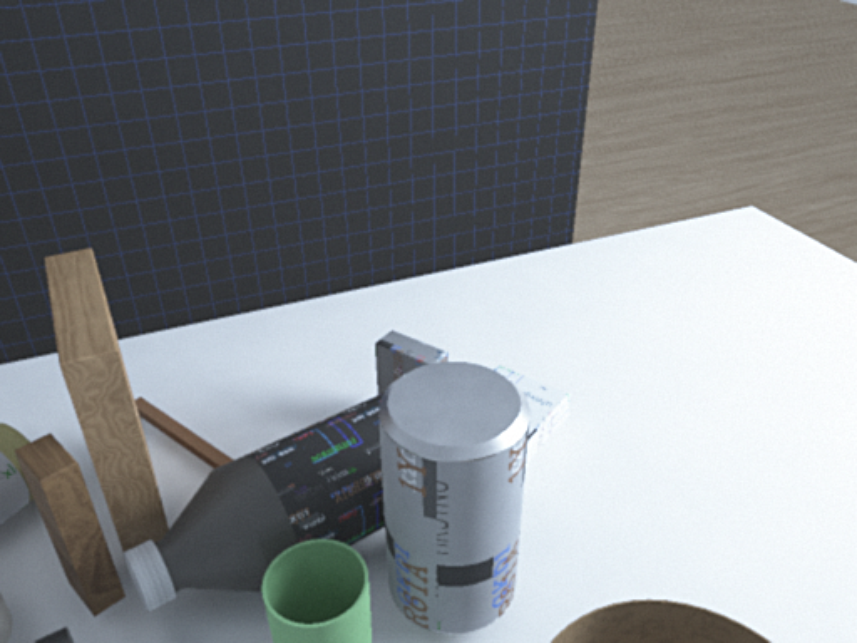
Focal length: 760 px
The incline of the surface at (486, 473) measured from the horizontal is 90°.
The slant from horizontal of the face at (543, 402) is 0°.
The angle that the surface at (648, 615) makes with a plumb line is 0°.
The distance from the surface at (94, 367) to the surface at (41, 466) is 5.2 cm.
